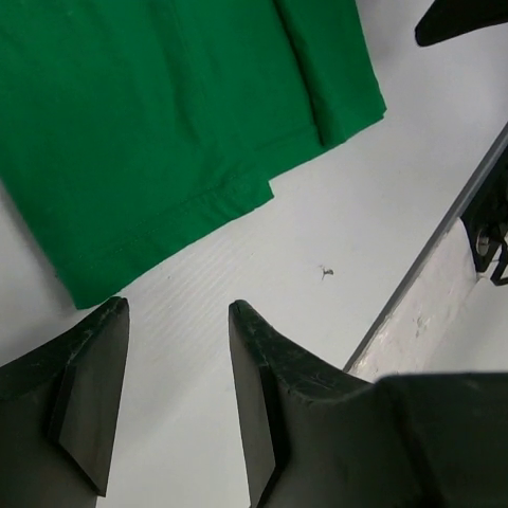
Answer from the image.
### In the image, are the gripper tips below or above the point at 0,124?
below

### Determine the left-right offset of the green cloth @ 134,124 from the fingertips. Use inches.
left: 0.8

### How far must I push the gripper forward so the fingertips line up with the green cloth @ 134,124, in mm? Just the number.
81

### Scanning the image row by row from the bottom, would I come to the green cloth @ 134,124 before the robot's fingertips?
no

